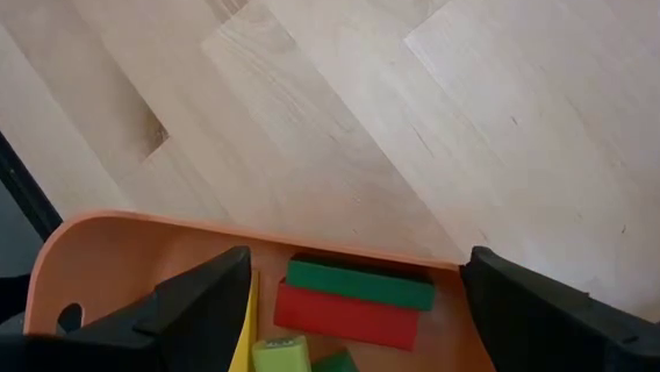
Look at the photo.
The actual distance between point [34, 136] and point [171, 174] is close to 10 cm.
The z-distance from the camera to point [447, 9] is 21 cm.
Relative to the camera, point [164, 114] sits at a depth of 23 cm.
